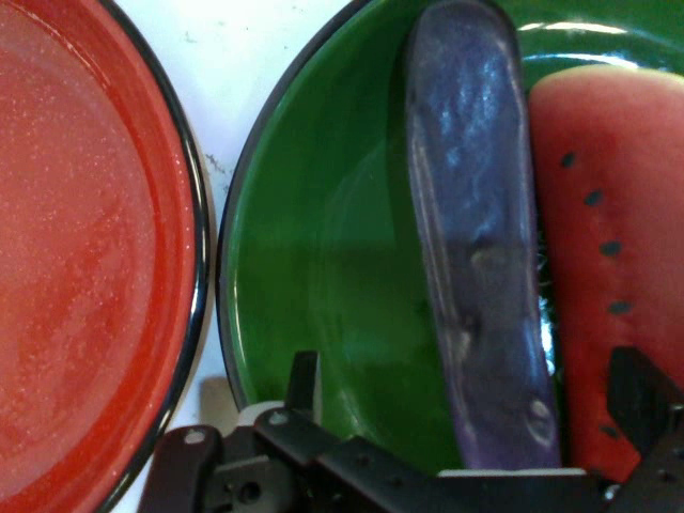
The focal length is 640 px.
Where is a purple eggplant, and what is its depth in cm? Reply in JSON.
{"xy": [476, 245], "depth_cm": 19.2}
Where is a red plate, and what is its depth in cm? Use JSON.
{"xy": [86, 245], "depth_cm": 24.1}
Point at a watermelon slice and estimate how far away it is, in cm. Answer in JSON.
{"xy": [609, 245], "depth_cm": 19.6}
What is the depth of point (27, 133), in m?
0.248
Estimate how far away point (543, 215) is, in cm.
21.2
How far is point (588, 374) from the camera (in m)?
0.199
